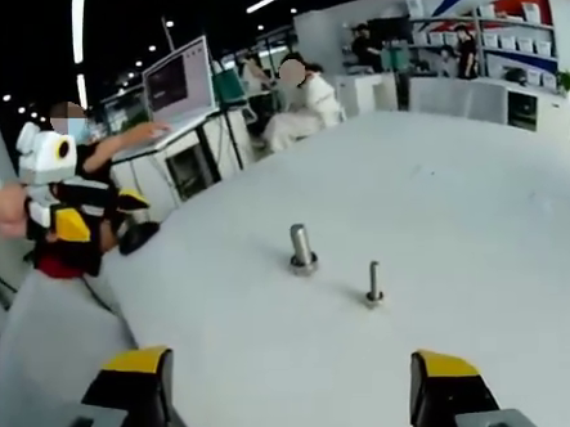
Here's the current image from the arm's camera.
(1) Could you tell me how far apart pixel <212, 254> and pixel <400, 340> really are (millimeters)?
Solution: Close to 310 mm.
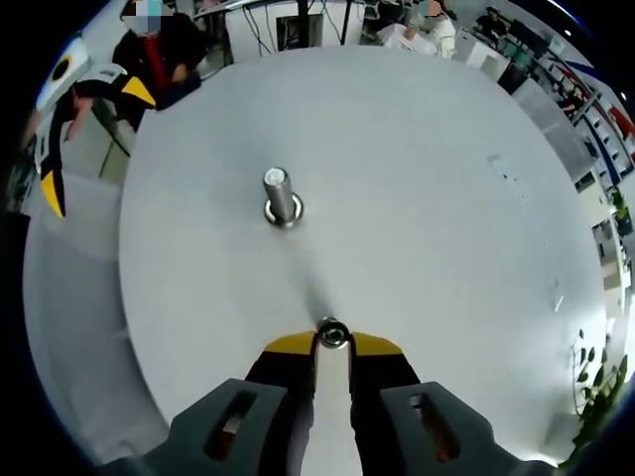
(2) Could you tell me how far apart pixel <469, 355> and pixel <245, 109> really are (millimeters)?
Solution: Close to 426 mm.
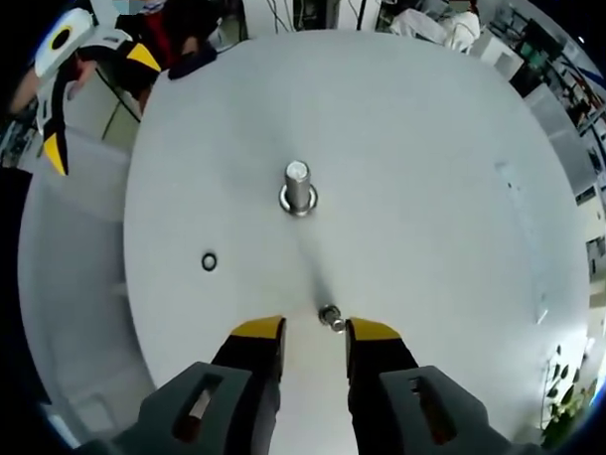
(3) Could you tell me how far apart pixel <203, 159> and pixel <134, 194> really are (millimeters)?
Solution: Close to 115 mm.
